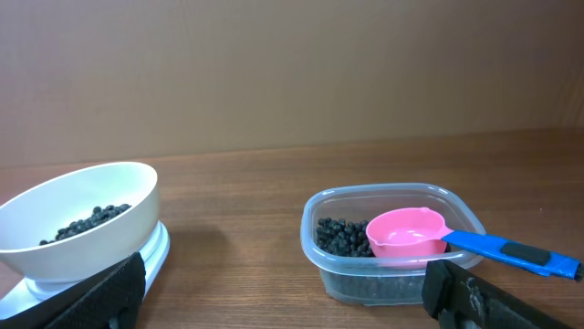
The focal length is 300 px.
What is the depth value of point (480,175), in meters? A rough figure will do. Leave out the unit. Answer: 0.46
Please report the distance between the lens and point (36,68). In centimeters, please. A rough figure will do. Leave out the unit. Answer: 59
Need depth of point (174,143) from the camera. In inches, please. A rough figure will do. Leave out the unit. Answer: 26
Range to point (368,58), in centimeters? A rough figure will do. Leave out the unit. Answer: 55
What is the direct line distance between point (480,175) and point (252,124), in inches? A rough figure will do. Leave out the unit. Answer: 17
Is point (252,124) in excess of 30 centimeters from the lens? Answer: Yes.
